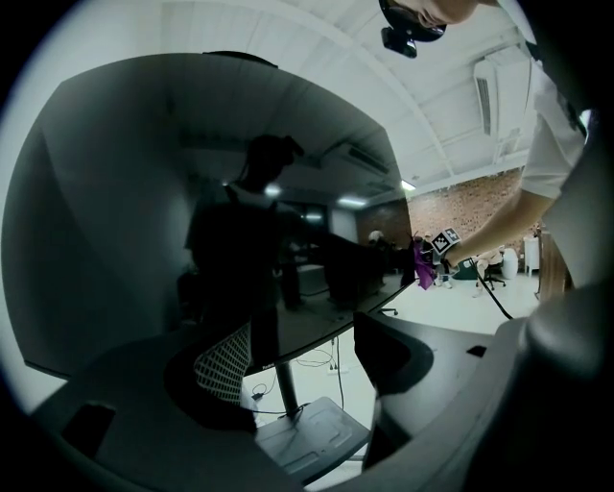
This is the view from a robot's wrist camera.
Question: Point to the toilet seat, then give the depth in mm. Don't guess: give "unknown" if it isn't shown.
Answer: unknown

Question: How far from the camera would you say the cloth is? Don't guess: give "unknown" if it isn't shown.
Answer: 467 millimeters from the camera.

